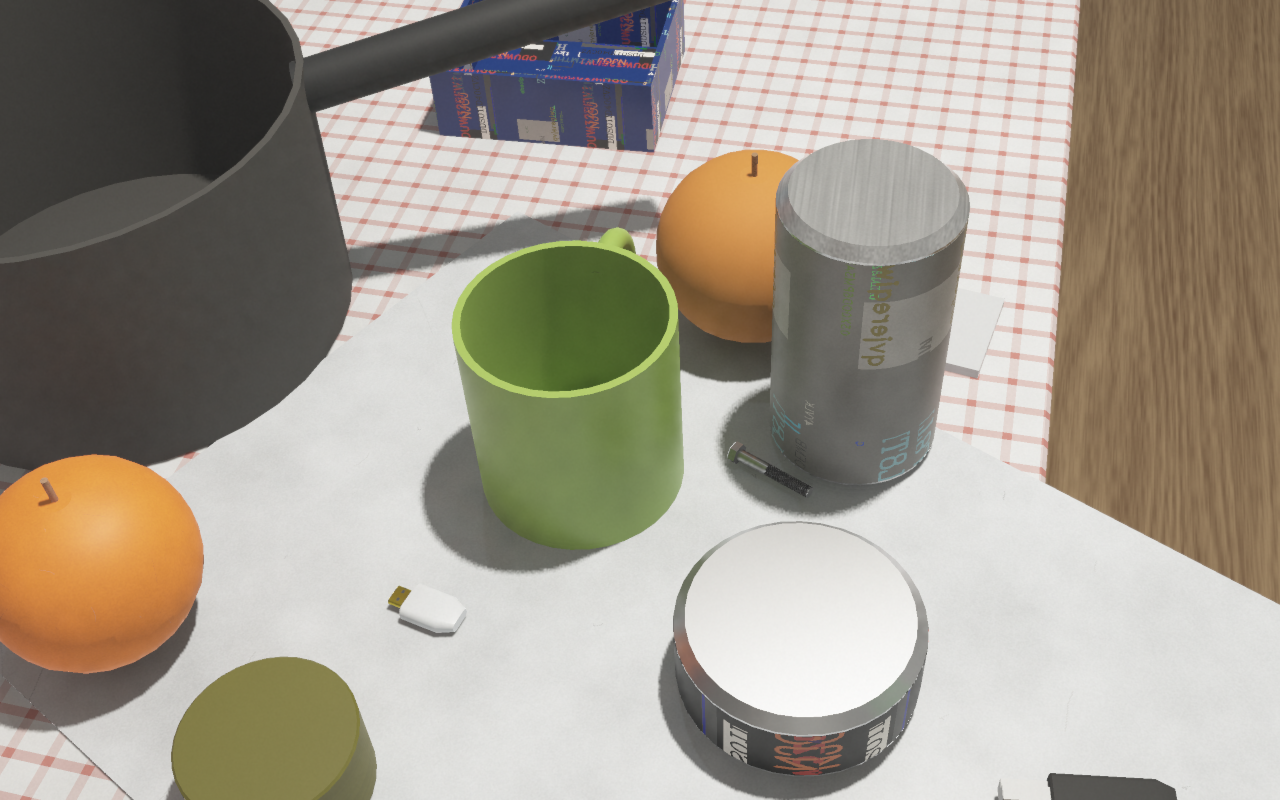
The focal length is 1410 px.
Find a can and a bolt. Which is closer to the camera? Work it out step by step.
Can: at (863, 307), depth ≈ 47.5 cm
Bolt: at (767, 469), depth ≈ 54.9 cm
Depths: 47.5 < 54.9
Closer to the camera: can
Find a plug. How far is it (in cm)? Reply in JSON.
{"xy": [428, 608], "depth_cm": 51.1}
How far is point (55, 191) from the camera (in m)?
0.684
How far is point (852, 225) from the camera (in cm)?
46.8
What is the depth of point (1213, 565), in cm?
144.2
